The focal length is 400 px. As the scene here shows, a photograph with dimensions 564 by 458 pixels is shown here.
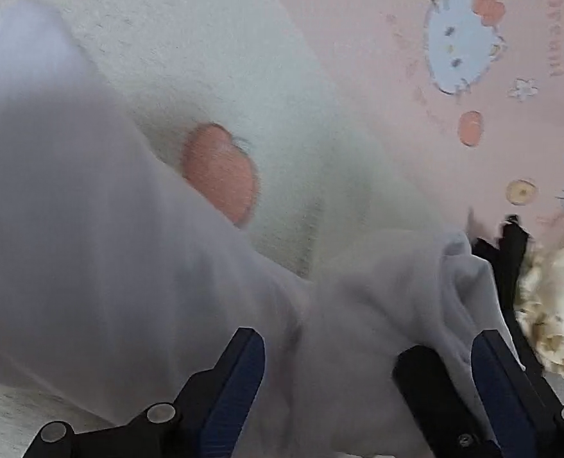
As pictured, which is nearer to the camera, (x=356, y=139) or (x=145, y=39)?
(x=145, y=39)

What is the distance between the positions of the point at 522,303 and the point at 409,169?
224 millimetres

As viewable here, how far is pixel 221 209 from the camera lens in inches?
8.23

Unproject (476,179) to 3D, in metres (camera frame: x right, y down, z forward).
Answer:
(0.316, -0.082, 0.587)

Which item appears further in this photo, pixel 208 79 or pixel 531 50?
pixel 531 50

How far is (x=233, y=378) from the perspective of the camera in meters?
0.094

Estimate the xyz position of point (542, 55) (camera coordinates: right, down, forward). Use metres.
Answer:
(0.371, -0.263, 0.447)

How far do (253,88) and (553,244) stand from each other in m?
0.680

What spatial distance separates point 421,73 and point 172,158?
36.2 cm

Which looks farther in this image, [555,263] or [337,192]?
[555,263]

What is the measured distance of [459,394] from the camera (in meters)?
0.110

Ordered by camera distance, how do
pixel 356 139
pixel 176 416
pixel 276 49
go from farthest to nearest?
pixel 356 139
pixel 276 49
pixel 176 416

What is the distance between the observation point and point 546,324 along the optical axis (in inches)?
15.65

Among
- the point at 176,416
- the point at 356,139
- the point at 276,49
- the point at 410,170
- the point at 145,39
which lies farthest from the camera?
the point at 410,170

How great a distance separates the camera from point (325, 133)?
11.44 inches

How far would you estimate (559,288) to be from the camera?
40.4 centimetres

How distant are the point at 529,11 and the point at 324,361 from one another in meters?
0.521

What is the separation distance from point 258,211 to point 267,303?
0.269 feet

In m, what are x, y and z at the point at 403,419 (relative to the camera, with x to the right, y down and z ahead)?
(0.040, 0.068, 0.123)

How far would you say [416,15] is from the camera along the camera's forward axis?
375 millimetres

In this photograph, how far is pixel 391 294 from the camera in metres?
0.133

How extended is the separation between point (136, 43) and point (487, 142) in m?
0.572

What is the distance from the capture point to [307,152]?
27.2cm
